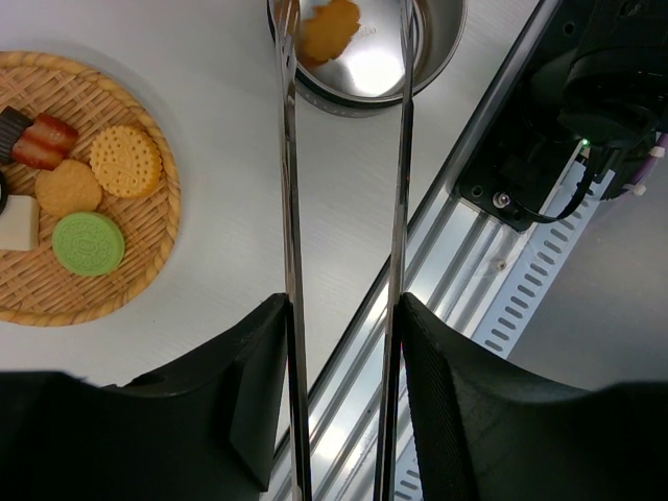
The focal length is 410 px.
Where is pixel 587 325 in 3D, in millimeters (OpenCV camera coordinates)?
(219, 65, 358)

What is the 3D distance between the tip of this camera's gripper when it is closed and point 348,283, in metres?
0.17

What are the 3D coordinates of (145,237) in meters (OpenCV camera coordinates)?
(-0.135, -0.010, 0.283)

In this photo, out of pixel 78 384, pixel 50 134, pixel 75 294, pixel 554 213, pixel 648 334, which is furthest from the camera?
pixel 648 334

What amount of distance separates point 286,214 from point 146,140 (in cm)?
10.5

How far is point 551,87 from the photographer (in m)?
0.27

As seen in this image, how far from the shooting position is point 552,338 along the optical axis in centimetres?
35.5

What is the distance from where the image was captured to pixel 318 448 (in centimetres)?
33.9

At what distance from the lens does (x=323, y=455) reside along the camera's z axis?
0.34 meters

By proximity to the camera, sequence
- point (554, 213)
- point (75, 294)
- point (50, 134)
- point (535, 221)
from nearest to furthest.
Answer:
point (50, 134), point (75, 294), point (535, 221), point (554, 213)

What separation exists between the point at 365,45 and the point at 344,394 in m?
0.27

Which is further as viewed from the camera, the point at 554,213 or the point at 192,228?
the point at 554,213

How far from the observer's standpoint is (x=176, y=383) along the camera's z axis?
7.1 cm

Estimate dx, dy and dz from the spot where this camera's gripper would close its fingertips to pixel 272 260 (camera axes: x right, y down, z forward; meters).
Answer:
(-0.052, -0.012, 0.162)

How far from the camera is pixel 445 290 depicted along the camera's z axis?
0.33 m

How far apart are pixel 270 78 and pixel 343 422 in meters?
0.28

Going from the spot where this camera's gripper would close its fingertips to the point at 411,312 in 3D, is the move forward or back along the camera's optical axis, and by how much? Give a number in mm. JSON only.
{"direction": "back", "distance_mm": 26}

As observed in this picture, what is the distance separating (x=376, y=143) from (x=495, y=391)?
0.877ft

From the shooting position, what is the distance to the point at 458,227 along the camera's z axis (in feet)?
1.07

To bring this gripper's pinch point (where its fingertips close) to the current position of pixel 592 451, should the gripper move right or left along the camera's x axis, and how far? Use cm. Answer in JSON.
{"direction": "right", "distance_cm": 2.3}

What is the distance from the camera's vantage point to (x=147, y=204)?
0.28m

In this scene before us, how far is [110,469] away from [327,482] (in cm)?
34.6

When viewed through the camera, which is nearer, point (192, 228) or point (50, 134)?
point (50, 134)

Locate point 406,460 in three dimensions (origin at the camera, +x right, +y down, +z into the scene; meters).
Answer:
(0.058, 0.182, 0.351)

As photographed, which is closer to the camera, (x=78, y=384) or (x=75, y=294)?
(x=78, y=384)

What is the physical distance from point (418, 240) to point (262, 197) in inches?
4.94

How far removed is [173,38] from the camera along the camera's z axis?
0.28 m
